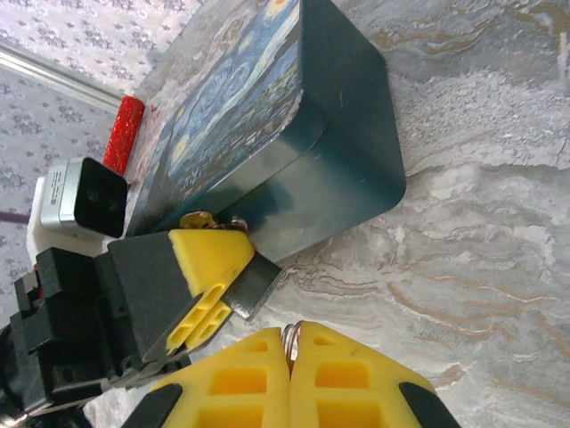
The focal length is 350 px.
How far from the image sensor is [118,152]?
59.1 cm

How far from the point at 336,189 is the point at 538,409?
11.1cm

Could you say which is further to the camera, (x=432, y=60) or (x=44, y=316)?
(x=432, y=60)

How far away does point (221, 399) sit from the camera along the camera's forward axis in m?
0.059

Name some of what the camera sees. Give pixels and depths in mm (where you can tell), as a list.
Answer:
- small silver ring [289, 334]
- blue tin [348, 151]: 138 mm

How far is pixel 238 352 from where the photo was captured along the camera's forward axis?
7.7cm

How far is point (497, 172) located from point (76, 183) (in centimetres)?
19.9

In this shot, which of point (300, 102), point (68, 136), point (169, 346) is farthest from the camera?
point (68, 136)

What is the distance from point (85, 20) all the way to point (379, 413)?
2.438ft

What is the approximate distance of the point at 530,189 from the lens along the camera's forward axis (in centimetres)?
14.6

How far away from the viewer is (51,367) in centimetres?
12.5

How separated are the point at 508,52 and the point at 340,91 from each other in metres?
0.090

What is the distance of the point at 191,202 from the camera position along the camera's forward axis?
16.6 centimetres

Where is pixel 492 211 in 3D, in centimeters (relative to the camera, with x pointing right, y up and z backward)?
(9.2, 0.1, -15.5)

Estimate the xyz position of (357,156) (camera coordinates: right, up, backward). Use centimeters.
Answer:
(2.9, 2.3, -14.2)

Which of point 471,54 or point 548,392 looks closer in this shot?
point 548,392

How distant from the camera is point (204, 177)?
163mm

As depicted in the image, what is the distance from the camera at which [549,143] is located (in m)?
0.144
